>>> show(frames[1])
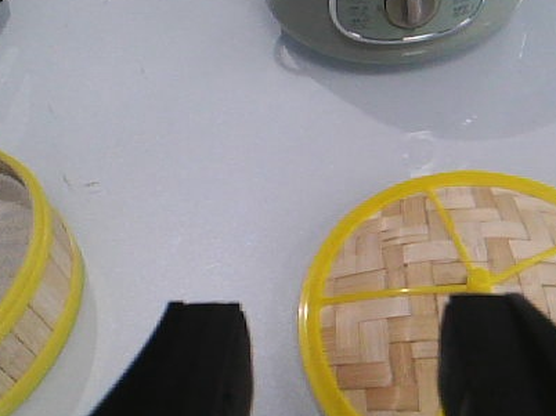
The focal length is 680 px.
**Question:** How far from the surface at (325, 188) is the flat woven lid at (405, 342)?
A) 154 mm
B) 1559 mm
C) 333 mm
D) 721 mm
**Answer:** A

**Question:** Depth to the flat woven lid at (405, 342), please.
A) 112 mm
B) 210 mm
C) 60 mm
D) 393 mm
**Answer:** D

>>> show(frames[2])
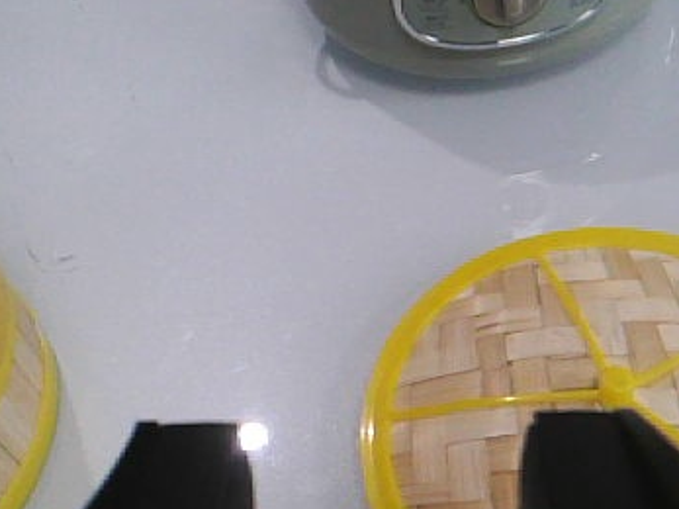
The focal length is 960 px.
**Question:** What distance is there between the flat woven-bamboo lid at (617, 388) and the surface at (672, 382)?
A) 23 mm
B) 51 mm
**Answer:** A

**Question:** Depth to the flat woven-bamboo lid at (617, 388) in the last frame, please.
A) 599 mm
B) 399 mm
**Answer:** B

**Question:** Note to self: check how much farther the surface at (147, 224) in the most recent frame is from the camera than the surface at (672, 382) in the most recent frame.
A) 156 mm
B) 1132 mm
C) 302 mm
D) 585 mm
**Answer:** A

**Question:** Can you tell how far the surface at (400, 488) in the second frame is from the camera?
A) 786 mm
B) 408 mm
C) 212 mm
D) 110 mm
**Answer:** B

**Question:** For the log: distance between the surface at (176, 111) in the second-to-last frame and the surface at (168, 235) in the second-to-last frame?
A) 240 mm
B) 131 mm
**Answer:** B

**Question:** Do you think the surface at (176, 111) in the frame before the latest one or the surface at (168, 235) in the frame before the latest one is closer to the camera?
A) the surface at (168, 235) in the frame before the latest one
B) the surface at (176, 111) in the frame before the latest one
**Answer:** A

